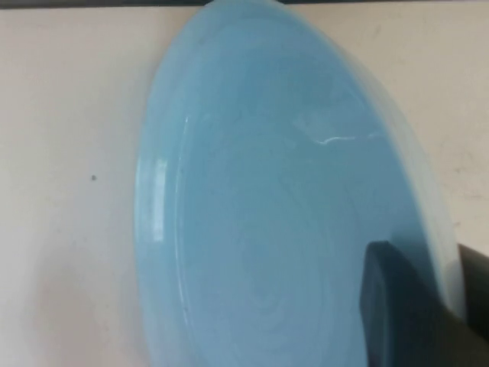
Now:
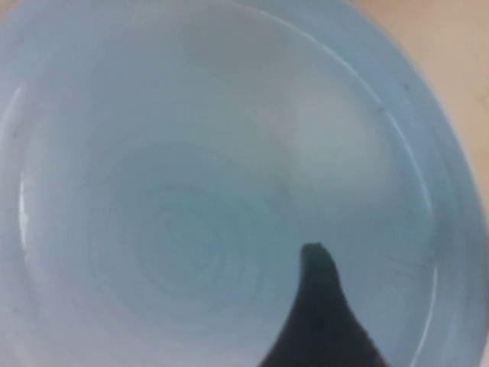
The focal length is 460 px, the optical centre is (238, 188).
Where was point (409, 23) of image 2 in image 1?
[466, 45]
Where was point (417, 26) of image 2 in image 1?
[471, 47]
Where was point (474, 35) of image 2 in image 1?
out of view
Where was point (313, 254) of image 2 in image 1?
on the gripper
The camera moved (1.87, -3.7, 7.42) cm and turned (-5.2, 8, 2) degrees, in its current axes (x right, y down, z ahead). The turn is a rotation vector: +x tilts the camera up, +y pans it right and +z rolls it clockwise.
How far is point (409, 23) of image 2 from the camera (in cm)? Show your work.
In image 1: (466, 45)
Lens distortion: small
Without the rotation = (466, 45) rotated by (5.2, -8, -2) degrees = (391, 1)
Parallax in y = 1 - 23 = -22 px
Pixels from centre = 1 - 188 = -187 px
Depth = (focal length * move down - pixels from centre * move ahead) / parallax = (460 * (-3.7) - (-187) * 7.42) / (-22) = (-1702 - (-1387.54)) / (-22) = -314.46 / (-22) = 14.3 cm
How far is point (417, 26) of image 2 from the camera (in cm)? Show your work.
In image 1: (471, 47)
Lens distortion: small
Without the rotation = (471, 47) rotated by (5.2, -8, -2) degrees = (396, 3)
Parallax in y = 3 - 26 = -23 px
Pixels from centre = 3 - 188 = -185 px
Depth = (focal length * move down - pixels from centre * move ahead) / parallax = (460 * (-3.7) - (-185) * 7.42) / (-23) = (-1702 - (-1372.7)) / (-23) = -329.3 / (-23) = 14.3 cm
